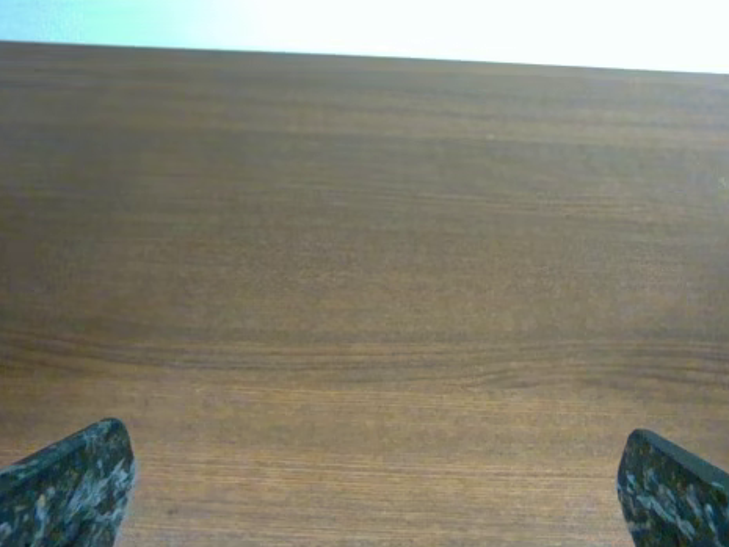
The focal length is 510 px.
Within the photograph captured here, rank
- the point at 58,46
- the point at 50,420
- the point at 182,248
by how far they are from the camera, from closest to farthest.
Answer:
the point at 50,420
the point at 182,248
the point at 58,46

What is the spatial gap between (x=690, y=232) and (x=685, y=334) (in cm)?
11.6

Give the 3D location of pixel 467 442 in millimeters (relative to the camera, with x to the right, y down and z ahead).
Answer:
(71, 115, 343)

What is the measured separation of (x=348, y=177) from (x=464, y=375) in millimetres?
223

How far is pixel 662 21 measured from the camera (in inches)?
21.99

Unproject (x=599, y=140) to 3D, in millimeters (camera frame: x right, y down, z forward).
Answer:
(250, -142, 528)

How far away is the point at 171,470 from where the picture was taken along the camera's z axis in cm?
33.2

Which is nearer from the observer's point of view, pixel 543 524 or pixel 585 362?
pixel 543 524

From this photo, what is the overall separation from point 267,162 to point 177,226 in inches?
4.24

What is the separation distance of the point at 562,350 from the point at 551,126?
0.897ft

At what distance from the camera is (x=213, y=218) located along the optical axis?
0.459 m

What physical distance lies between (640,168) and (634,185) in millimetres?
30

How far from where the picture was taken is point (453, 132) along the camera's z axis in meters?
0.531

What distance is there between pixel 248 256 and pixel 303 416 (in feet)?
0.490

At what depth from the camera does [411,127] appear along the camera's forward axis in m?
0.535

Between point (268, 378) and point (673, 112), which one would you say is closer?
point (268, 378)

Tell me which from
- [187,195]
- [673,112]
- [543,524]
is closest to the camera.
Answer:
[543,524]

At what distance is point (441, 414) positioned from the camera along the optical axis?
0.355 meters

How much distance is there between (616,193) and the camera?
0.483m

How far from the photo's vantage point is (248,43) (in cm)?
60.5

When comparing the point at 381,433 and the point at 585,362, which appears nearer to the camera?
the point at 381,433

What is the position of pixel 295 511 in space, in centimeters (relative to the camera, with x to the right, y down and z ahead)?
(-4.2, 14.8, 31.8)

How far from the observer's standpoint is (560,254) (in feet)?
1.438
